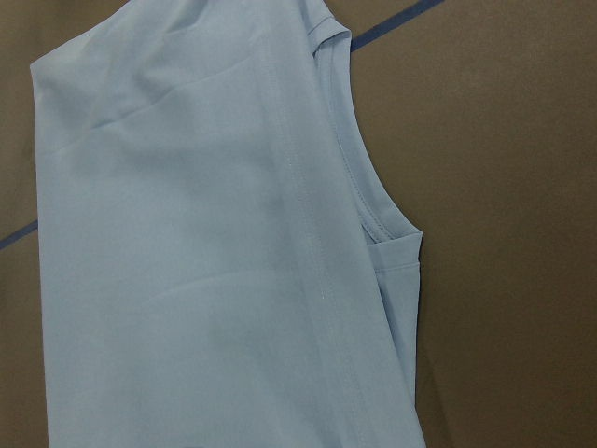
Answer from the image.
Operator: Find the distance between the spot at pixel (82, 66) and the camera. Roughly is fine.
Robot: Looks like 45 centimetres.
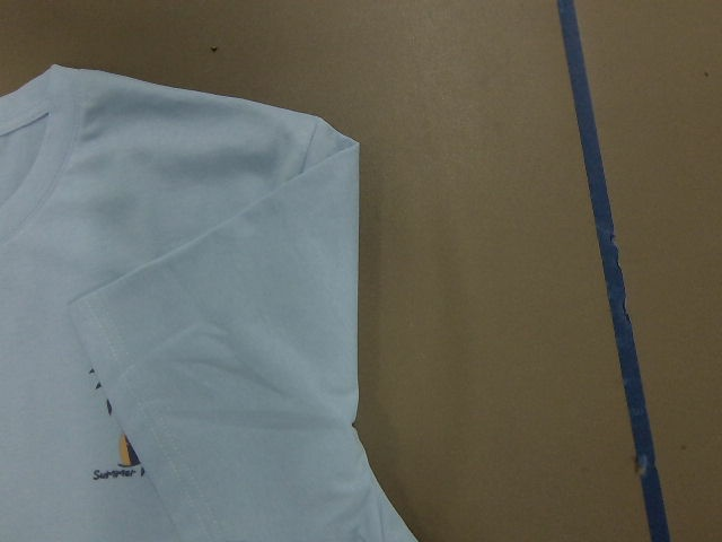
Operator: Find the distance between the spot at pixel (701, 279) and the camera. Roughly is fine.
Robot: Looks like 30 centimetres.
